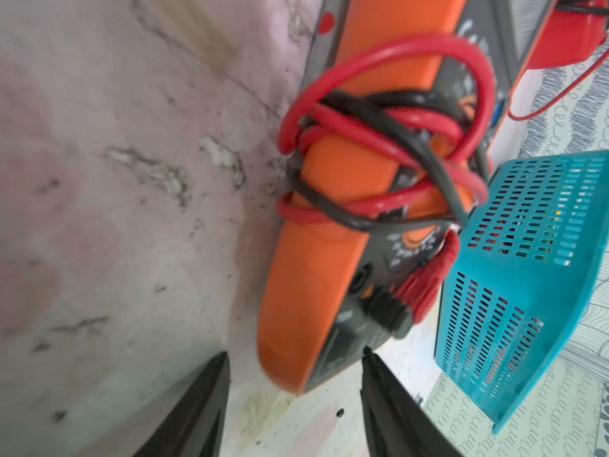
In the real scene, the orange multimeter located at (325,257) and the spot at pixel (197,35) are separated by 6 cm, point to point.
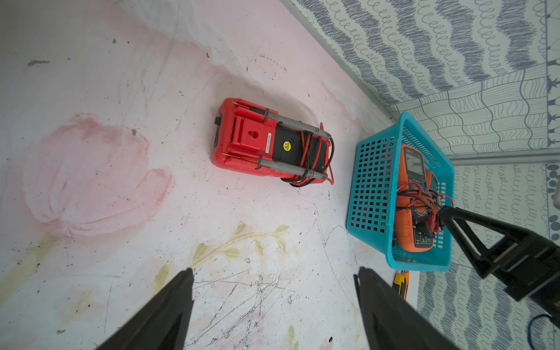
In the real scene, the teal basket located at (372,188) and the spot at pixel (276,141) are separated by 23 cm, point to point.
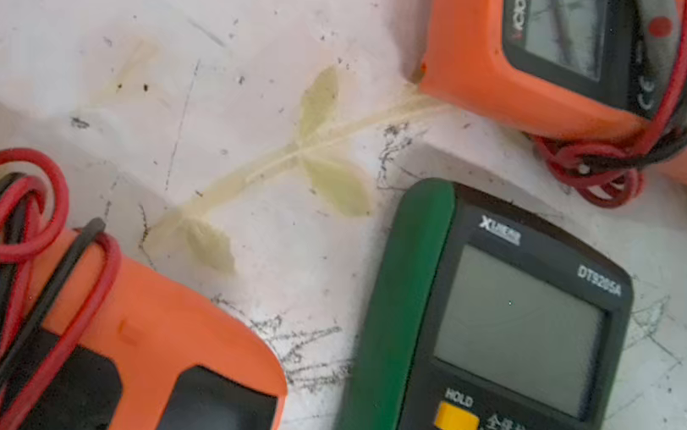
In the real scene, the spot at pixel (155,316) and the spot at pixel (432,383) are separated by 9 cm, point to point.
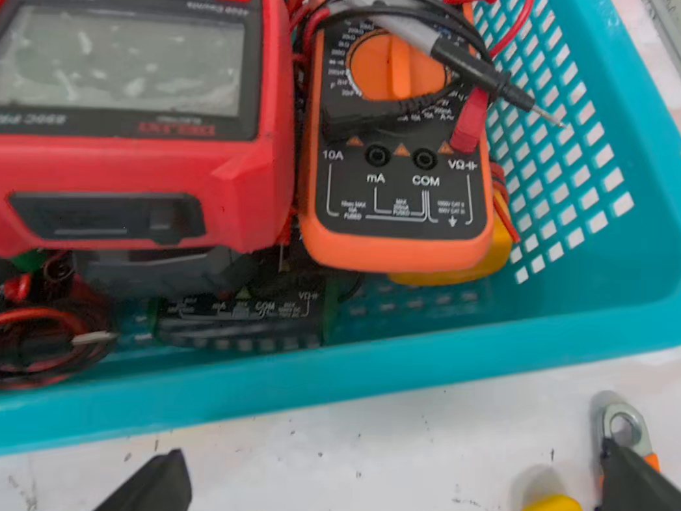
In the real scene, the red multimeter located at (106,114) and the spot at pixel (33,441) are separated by 8 cm, point to point.
